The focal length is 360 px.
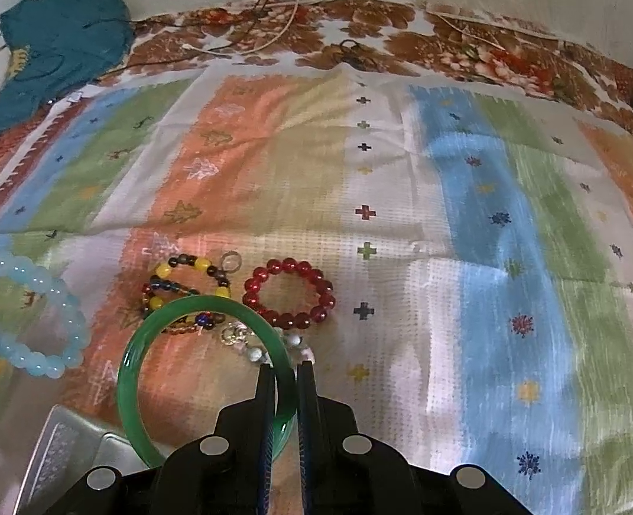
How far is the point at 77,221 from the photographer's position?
35.5 centimetres

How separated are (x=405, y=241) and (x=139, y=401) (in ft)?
0.845

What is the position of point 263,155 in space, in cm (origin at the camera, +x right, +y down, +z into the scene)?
(-6.1, -12.2, 42.0)

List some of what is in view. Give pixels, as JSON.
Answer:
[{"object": "green glass bangle", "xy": [198, 376]}, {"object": "pale blue beaded bracelet", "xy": [26, 316]}]

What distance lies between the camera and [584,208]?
378 millimetres

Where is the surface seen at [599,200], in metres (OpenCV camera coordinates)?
(0.395, -0.089, 0.391)

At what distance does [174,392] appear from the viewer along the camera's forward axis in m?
0.244

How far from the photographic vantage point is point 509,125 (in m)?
0.487

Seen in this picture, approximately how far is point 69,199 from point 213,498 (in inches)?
17.88

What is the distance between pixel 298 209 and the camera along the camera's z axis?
1.169 ft

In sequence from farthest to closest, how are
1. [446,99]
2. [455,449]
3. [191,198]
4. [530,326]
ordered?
[446,99] → [191,198] → [530,326] → [455,449]

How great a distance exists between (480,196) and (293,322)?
0.250 m

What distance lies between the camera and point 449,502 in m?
0.060

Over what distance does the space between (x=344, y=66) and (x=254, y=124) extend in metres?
0.238

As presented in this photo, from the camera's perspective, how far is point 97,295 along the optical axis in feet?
0.961

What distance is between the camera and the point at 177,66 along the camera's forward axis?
0.635 m

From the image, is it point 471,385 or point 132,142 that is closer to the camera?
point 471,385
